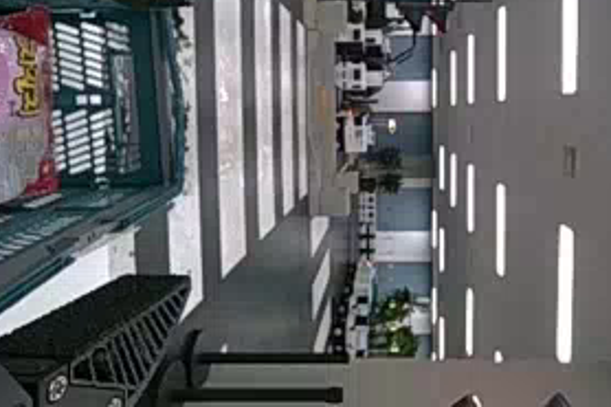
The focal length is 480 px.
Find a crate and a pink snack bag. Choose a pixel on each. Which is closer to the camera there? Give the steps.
Crate: at (117, 104), depth ≈ 49.2 cm
Pink snack bag: at (14, 172), depth ≈ 40.8 cm
Comparison: 40.8 < 49.2
Closer to the camera: pink snack bag
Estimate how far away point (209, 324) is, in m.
2.977
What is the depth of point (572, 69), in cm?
402.2
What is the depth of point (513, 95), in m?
5.951
